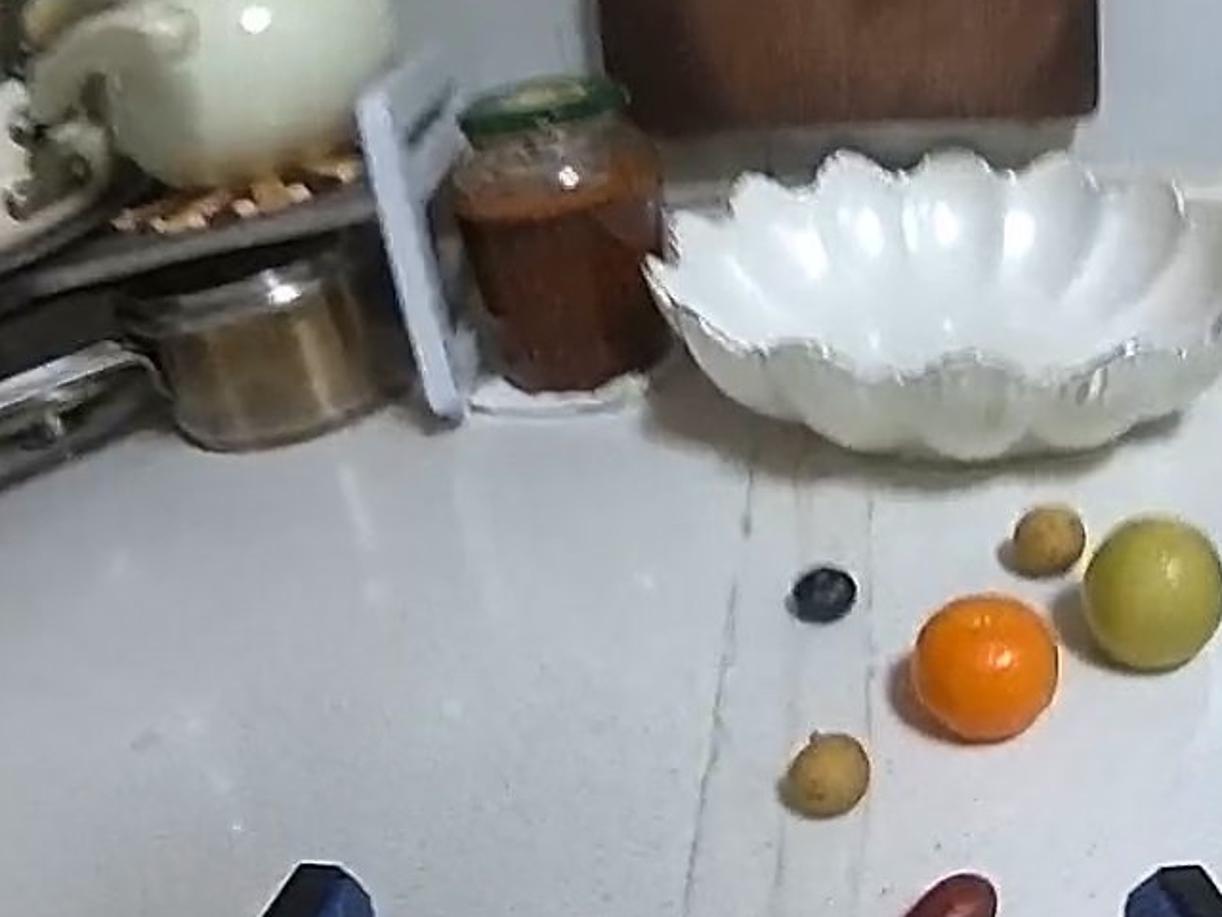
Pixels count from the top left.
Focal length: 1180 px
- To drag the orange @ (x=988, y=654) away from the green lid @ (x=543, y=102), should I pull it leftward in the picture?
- no
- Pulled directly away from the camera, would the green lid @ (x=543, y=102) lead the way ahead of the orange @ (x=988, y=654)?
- yes
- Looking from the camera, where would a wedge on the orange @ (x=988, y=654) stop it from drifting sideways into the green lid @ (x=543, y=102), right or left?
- left
